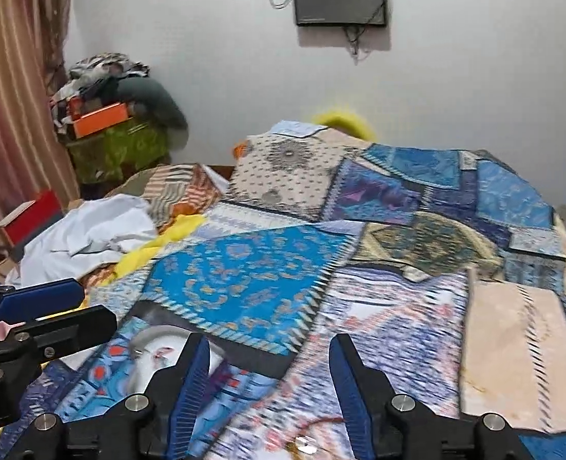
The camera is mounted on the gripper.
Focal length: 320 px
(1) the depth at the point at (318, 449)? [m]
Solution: 0.178
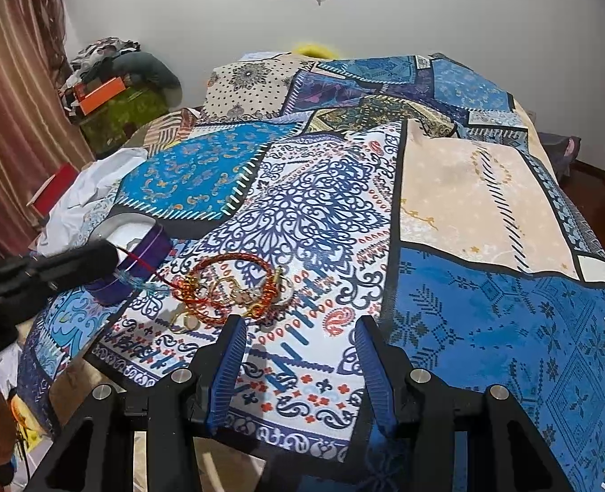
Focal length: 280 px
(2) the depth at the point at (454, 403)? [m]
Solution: 0.061
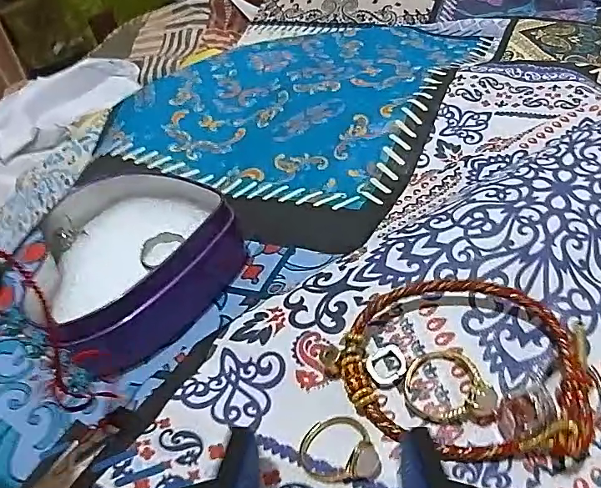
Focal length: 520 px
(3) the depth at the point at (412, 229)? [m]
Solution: 0.166
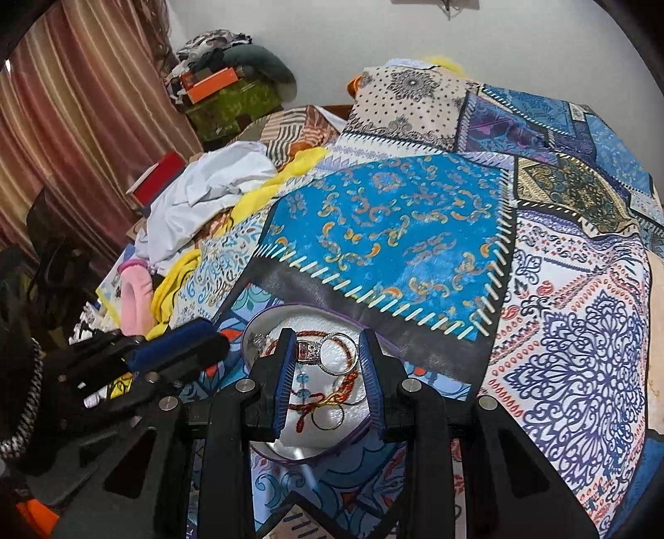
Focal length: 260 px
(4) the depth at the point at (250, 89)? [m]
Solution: 1.151
